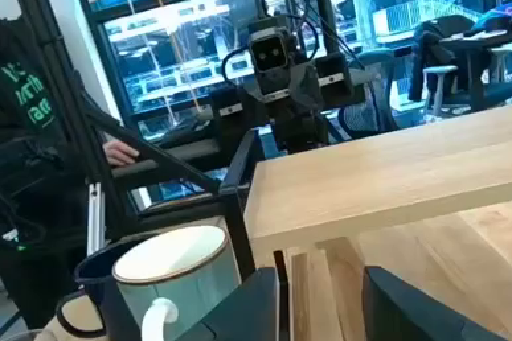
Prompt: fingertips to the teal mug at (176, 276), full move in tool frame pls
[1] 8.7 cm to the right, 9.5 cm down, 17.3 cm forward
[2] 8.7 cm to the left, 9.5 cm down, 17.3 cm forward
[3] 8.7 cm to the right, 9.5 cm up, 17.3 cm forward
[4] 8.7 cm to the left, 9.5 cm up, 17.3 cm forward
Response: [2] 8.7 cm to the left, 9.5 cm down, 17.3 cm forward

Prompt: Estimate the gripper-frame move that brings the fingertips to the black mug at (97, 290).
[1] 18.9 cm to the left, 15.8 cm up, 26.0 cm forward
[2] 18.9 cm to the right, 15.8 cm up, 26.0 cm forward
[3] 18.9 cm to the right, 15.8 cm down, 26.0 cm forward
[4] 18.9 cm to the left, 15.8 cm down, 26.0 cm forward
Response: [4] 18.9 cm to the left, 15.8 cm down, 26.0 cm forward

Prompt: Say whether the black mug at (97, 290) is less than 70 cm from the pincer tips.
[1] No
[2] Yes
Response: [2] Yes

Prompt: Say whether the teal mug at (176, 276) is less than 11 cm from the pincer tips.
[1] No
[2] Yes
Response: [1] No

